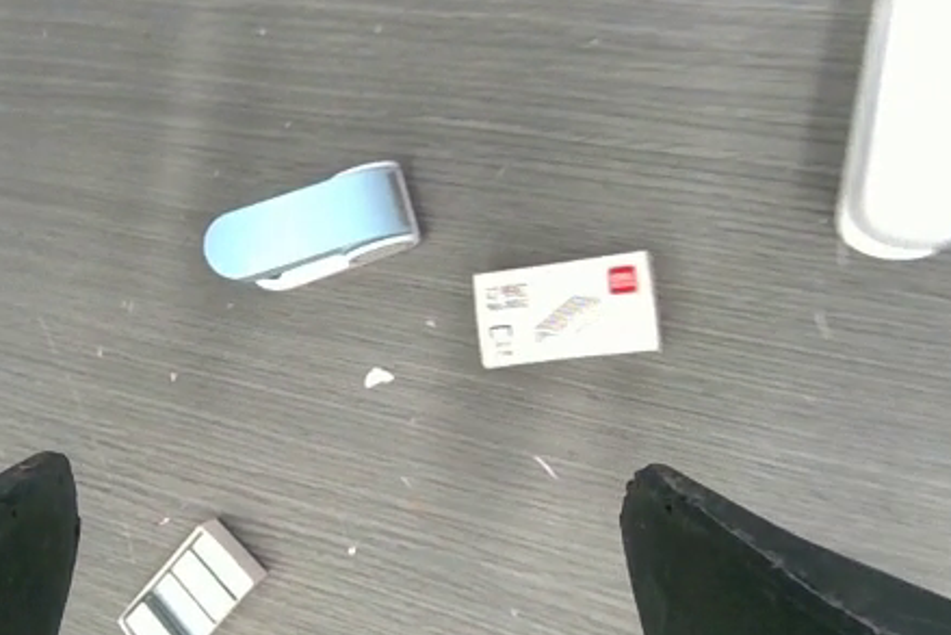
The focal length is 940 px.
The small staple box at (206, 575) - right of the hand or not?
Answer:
No.
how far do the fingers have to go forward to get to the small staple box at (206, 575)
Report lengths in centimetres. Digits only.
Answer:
8.5
